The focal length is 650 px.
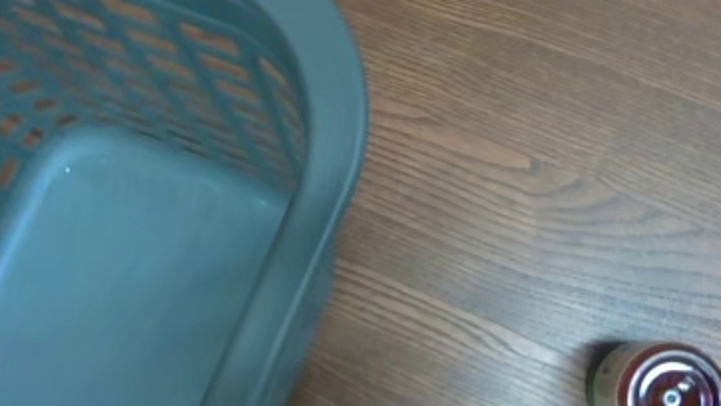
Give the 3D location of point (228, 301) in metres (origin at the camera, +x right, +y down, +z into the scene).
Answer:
(-0.088, 0.067, 0.449)

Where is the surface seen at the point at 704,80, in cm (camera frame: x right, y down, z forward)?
(26.0, -9.3, 46.8)

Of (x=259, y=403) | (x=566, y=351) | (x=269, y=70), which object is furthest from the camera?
(x=566, y=351)

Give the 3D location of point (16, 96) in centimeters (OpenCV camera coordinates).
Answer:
(-21.1, -6.5, 42.6)

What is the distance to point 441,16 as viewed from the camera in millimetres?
504

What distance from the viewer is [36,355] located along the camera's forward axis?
0.46 meters

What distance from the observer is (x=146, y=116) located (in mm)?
416

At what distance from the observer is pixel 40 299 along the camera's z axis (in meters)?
0.47

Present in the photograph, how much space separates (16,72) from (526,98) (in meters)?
0.33

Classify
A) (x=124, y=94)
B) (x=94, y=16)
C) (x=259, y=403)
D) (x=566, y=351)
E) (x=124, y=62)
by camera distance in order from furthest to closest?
1. (x=566, y=351)
2. (x=124, y=94)
3. (x=124, y=62)
4. (x=94, y=16)
5. (x=259, y=403)

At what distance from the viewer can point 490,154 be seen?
47.5 centimetres

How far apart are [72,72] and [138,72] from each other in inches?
2.72

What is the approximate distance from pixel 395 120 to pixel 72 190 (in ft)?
0.77

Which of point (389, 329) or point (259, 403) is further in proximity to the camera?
point (389, 329)

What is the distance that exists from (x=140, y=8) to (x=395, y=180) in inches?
10.00

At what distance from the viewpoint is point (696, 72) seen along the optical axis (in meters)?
0.47

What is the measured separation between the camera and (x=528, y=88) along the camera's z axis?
0.48 m

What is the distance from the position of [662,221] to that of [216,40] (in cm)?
34.2

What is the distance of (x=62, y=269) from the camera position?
468 millimetres

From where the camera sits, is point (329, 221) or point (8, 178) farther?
point (8, 178)

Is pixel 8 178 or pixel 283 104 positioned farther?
pixel 8 178

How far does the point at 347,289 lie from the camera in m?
0.47

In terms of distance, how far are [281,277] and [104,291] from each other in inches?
12.41
